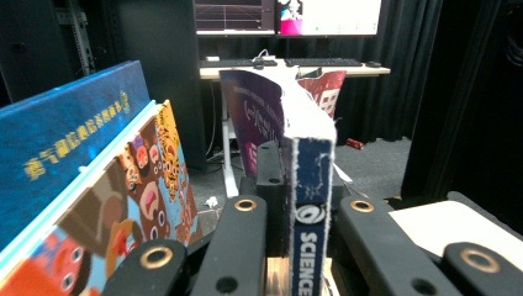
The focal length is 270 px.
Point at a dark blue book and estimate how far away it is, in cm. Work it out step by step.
Location: (68, 160)
Endpoints: (16, 104), (78, 166)
Size in pixels = √((78 - 16)² + (166 - 104)²) = 88 px
Actual size ≈ 3.8 cm
Distance = focal length × actual size / size in pixels = 270 × 3.8 / 88 = 11.7 cm
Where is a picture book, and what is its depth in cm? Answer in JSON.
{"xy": [138, 204], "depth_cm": 16.2}
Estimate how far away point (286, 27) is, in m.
1.595
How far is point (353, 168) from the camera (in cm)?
197.0
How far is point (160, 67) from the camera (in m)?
1.490
